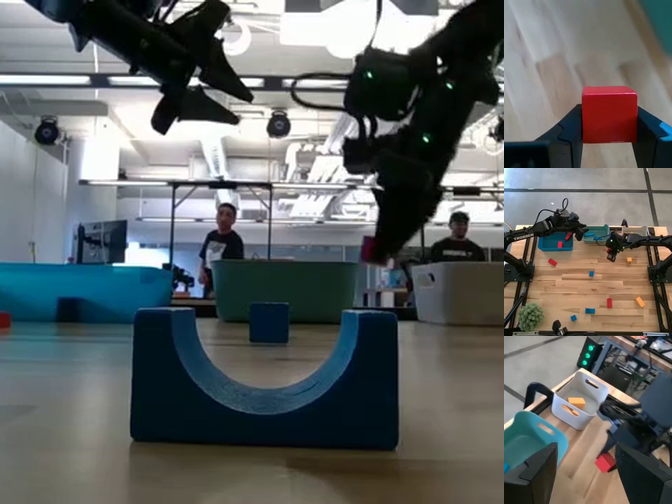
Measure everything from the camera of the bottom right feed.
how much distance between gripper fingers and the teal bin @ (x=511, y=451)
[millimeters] Around 303 millimeters to the teal bin @ (x=511, y=451).
